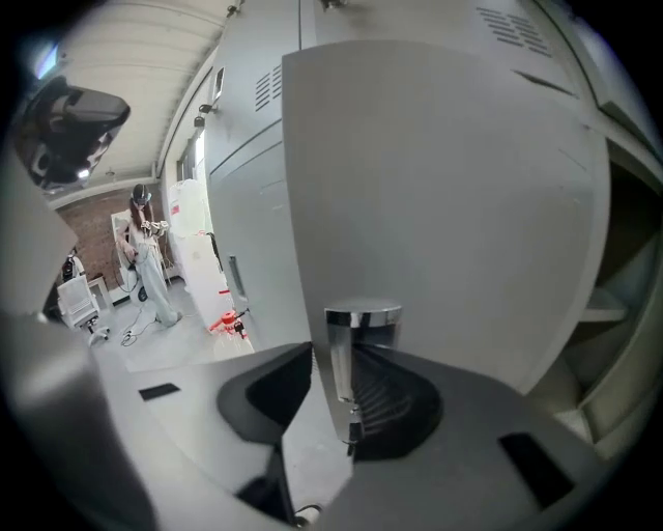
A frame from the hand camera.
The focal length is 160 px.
The camera is separated from point (237, 267) by 0.29 m.
Of point (233, 148) and point (230, 213), the camera is closer to point (233, 148).
Point (230, 213) and point (283, 178) sit about 0.15 m from each other.
Point (288, 350) is at a depth of 0.08 m.
Point (283, 178) lies at roughly 0.17 m from the camera.
Looking through the camera, point (271, 271) is about 0.23 m away.
Looking through the camera, point (238, 187) is about 0.21 m away.
